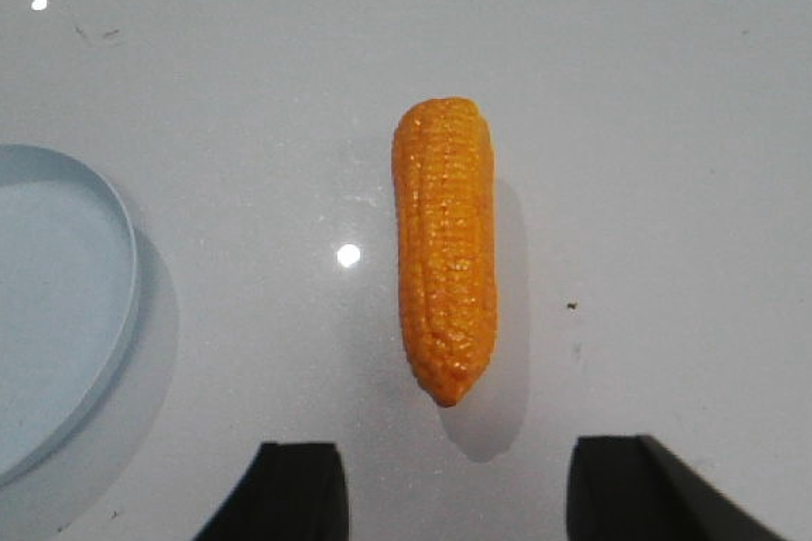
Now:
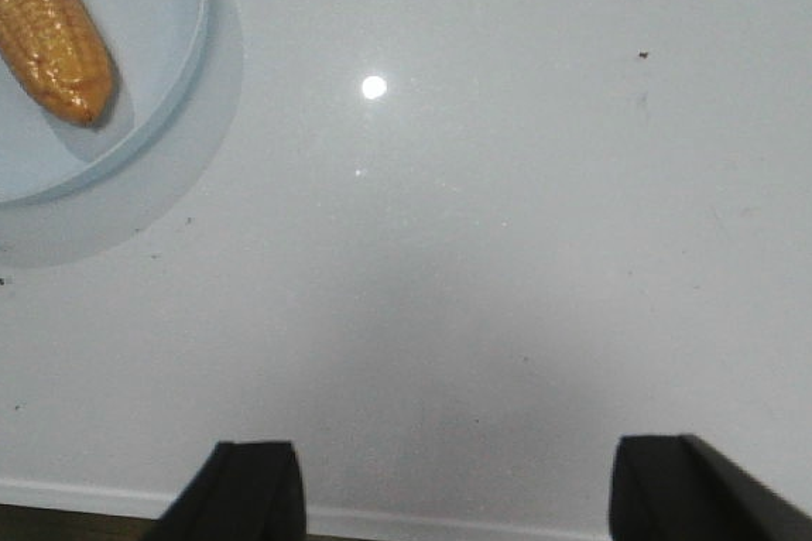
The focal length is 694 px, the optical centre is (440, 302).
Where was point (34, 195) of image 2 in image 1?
out of view
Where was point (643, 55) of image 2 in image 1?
[571, 306]
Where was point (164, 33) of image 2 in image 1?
[98, 312]
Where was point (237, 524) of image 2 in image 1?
on the gripper
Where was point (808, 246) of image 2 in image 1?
[766, 500]
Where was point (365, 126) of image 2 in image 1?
[300, 395]
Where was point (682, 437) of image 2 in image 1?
on the gripper
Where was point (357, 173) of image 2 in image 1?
hidden
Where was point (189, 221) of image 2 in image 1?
[116, 514]
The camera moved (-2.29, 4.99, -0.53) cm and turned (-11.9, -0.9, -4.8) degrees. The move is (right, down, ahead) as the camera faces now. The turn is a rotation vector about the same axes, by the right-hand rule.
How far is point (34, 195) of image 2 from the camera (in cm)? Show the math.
Same point in image 1: out of view, so can't triangulate
Depth by eye ≈ 30.6 cm
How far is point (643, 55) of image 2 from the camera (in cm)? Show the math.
Same point in image 1: (571, 306)
Lens distortion: small
Without the rotation = (571, 306) rotated by (11.9, 0.9, 4.8) degrees = (590, 172)
Parallax in y = 172 - 55 = 117 px
Pixels from centre = 172 - 302 = -130 px
Depth = (focal length · move down - pixels from centre · move ahead) / parallax = (694 · 4.99 - (-130) · (-0.53)) / 117 = (3463.06 - 68.9) / 117 = 3394.16 / 117 = 29.0 cm
